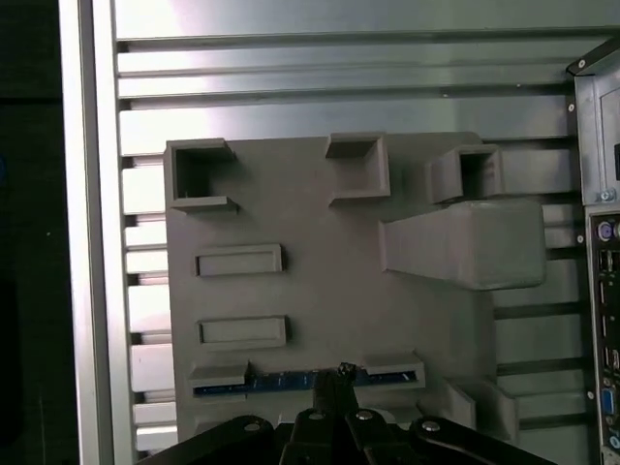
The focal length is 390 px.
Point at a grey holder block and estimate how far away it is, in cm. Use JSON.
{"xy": [468, 244], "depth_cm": 12.1}
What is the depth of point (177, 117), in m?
0.260
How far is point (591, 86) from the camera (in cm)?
26.3
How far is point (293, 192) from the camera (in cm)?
25.5
